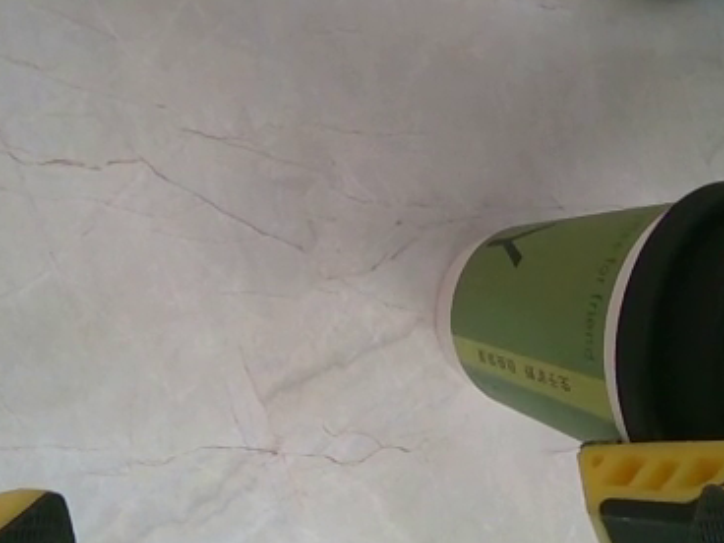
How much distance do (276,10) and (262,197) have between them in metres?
0.061

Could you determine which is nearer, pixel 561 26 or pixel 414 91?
pixel 414 91

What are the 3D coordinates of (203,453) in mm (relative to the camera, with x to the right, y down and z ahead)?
(-49, 57, 245)

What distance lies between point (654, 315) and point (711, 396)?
22 millimetres

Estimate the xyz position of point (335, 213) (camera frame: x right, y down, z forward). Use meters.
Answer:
(-0.009, -0.020, 0.263)

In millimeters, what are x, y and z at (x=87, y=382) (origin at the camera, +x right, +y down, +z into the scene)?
(-80, 32, 227)

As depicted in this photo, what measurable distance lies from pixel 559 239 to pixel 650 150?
129 millimetres

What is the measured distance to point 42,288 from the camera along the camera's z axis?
0.220 m

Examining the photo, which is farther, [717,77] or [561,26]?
[717,77]

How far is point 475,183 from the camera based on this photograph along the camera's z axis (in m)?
0.290

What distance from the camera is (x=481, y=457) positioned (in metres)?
0.297

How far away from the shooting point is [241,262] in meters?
0.248

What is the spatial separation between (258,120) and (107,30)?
53mm

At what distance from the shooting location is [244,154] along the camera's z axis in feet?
0.808

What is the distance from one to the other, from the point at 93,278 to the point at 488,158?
0.490 feet

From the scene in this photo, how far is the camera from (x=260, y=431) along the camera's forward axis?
0.833 feet

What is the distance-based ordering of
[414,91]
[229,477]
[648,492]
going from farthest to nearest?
[414,91]
[229,477]
[648,492]

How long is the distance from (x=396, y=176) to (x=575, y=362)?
10.0 centimetres

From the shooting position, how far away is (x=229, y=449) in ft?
0.818

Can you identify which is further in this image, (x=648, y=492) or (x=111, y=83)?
(x=111, y=83)

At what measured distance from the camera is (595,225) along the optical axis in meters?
0.224

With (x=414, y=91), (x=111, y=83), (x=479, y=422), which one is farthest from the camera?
(x=479, y=422)

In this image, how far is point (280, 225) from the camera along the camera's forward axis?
0.253m
